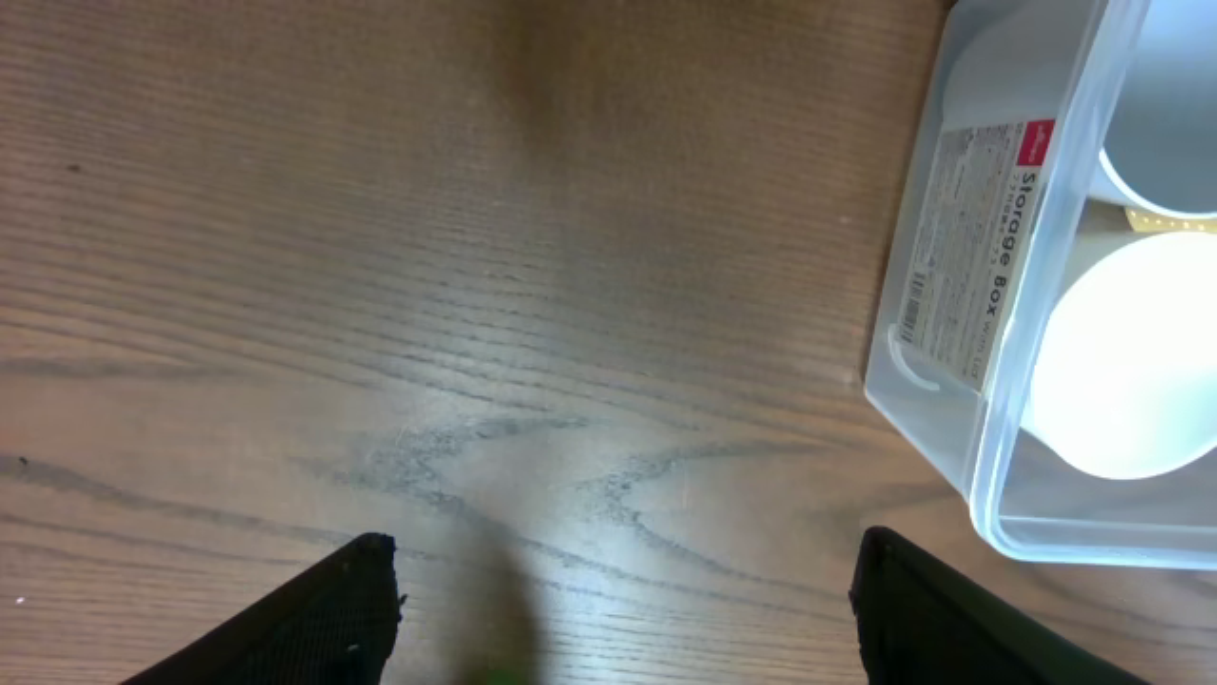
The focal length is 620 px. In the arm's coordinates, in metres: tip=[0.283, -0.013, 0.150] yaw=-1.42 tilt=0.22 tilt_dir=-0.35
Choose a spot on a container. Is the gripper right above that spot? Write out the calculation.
Container: at (1033, 54)
Where the gripper would land: (568, 322)
Offset right in the image ~ 0.134 m
Offset up in the image ~ 0.095 m
Image right, in the arm's axes = (cos(yaw), sin(yaw)) = (cos(-1.42), sin(-1.42)) = (0.150, -0.989)
Image up, in the arm's axes = (-sin(yaw), cos(yaw)) = (0.989, 0.150)
Move = offset right * image right + offset up * image up = 0.134 * (0.150, -0.989) + 0.095 * (0.989, 0.150) = (0.114, -0.118) m
Goal = tip + move = (0.283, -0.013) + (0.114, -0.118) = (0.397, -0.131) m
Length of the move = sqrt(0.114**2 + (-0.118)**2) = 0.164 m
Lined up (within 0.02 m)? 0.164 >= 0.02, so no
